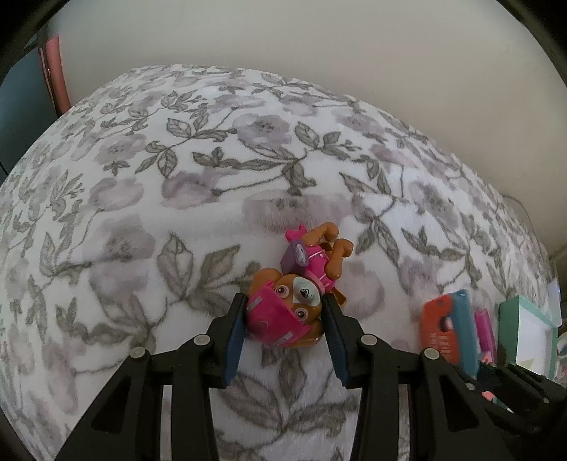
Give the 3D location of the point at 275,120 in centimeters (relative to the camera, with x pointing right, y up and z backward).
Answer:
(-0.8, 14.4, -22.5)

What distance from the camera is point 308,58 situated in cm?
28.3

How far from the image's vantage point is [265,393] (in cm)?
10.4

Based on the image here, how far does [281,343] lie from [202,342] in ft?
0.130

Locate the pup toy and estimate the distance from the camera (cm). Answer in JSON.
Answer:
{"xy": [293, 301], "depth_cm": 10.2}

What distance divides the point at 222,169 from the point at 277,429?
199 mm

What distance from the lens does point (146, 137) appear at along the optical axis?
191 mm

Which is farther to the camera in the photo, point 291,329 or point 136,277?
point 136,277

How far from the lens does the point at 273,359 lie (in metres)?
0.115

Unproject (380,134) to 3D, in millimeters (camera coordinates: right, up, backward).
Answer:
(133, 149, -248)

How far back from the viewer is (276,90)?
0.887 ft

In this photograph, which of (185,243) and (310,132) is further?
(310,132)

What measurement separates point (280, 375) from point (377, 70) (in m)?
0.431

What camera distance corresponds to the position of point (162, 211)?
0.140 metres

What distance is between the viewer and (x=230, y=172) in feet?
0.580

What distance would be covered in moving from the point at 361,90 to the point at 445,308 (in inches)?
14.48

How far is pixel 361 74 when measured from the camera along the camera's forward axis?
274mm

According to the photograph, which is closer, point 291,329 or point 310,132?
point 291,329
